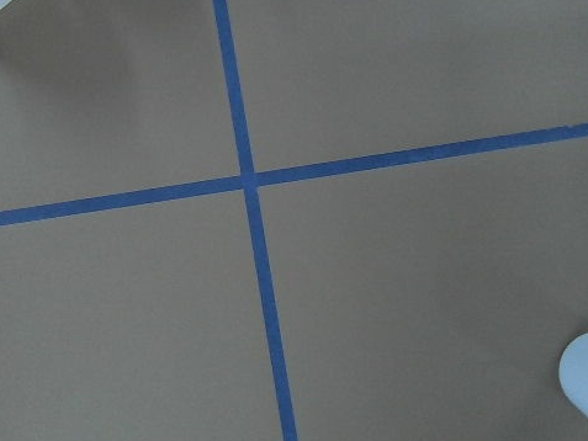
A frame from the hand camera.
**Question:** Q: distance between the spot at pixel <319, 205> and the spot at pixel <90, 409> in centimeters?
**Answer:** 21.6 cm

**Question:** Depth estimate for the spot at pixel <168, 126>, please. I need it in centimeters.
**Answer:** 40.3 cm

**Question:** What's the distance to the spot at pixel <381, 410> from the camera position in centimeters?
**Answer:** 40.9 cm

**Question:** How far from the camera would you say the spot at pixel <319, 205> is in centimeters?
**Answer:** 40.7 cm

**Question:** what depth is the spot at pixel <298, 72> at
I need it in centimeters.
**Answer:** 40.6 cm

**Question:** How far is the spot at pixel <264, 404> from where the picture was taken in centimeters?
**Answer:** 40.6 cm

